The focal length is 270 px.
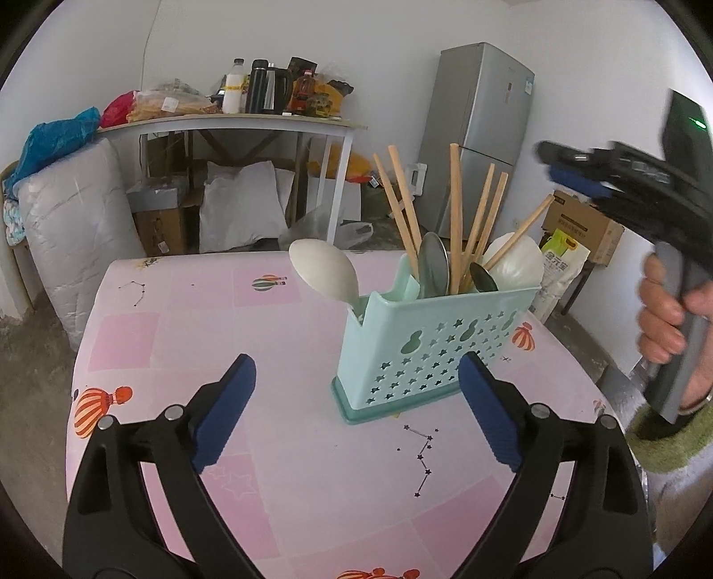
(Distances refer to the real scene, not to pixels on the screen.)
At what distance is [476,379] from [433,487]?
0.17 m

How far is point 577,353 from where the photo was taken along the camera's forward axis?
1160mm

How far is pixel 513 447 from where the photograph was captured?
0.06 metres

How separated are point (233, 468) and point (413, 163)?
8.226 feet

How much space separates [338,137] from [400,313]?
2185 millimetres

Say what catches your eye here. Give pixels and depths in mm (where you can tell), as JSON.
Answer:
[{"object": "wrapped mattress", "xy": [71, 232]}, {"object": "grey side table", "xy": [232, 125], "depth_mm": 760}, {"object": "pink table", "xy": [178, 339], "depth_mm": 264}, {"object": "fridge", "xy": [481, 134], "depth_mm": 1639}, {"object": "mint green utensil caddy", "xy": [424, 348], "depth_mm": 202}]

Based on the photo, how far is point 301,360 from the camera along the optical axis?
28.7 cm

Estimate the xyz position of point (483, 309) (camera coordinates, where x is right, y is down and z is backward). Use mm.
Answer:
(101, 21, -204)

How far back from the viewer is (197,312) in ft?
1.00

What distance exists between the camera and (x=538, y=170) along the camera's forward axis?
1.69 metres

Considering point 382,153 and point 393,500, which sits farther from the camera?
point 382,153

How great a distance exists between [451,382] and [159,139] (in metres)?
1.90

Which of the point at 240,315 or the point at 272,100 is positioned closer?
the point at 240,315

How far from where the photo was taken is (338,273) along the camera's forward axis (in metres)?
0.19

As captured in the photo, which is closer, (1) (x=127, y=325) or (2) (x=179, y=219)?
(1) (x=127, y=325)

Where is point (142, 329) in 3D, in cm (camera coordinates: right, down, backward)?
(-26.5, 5.7, -25.6)

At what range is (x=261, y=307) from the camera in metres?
0.34

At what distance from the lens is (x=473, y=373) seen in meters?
0.10
